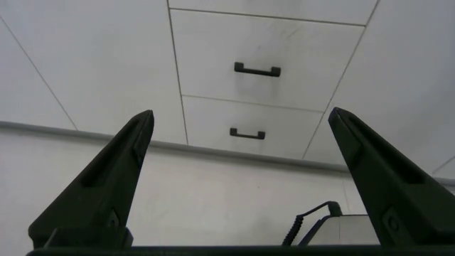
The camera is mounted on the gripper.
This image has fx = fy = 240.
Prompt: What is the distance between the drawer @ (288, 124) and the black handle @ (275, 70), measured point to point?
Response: Just about 182 millimeters.

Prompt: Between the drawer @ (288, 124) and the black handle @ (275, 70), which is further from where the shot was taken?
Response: The farther one is the drawer.

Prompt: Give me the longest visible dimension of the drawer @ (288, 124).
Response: Looks like 364 millimeters.

